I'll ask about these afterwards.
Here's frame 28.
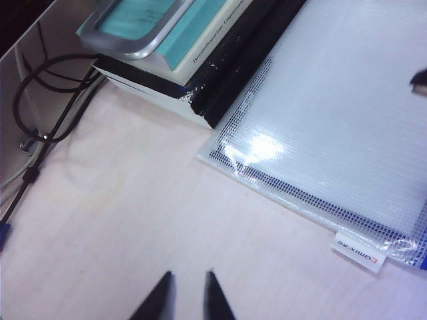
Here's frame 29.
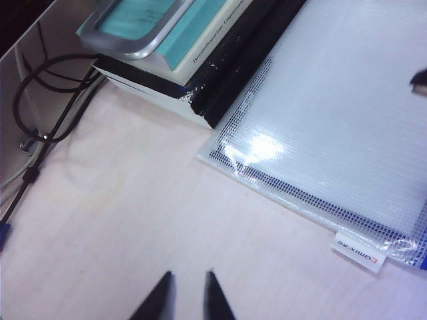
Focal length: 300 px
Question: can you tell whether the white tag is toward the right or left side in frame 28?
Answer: Right.

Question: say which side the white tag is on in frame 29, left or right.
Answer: Right.

